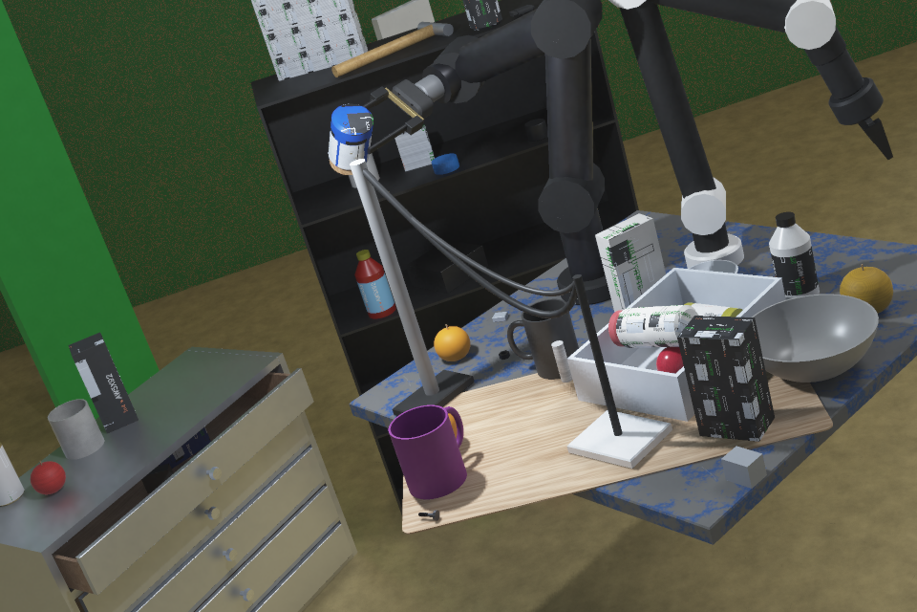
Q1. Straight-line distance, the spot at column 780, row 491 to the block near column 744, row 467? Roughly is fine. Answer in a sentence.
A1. The real-world distance between the spot at column 780, row 491 and the block near column 744, row 467 is approximately 1.3 meters.

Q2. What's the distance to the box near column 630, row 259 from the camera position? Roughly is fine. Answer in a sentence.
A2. The box near column 630, row 259 sits 2.1 meters from the camera.

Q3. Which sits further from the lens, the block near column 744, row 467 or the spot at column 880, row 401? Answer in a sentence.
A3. In this photo, of the spot at column 880, row 401 and the block near column 744, row 467, the more distant one is the spot at column 880, row 401.

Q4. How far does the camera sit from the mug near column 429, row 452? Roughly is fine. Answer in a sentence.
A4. The mug near column 429, row 452 sits 1.8 meters from the camera.

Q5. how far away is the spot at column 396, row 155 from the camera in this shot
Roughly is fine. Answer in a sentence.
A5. In this image, the depth of the spot at column 396, row 155 is roughly 3.1 meters.

